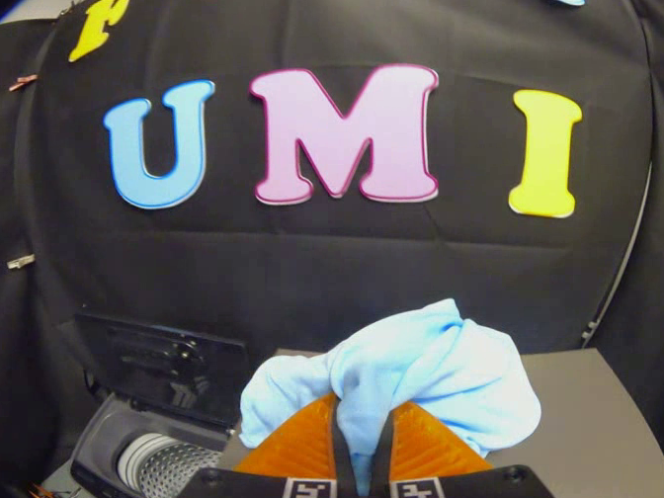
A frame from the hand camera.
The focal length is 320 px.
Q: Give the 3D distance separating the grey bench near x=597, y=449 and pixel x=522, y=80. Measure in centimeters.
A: 66.1 cm
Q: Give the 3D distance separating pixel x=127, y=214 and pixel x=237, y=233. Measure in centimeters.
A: 31.6 cm
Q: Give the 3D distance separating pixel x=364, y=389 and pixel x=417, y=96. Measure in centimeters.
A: 56.8 cm
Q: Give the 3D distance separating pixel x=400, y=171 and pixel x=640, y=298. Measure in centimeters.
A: 67.6 cm
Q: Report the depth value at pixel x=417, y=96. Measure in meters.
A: 0.514 m
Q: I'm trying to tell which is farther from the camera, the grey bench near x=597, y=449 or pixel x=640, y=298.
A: pixel x=640, y=298
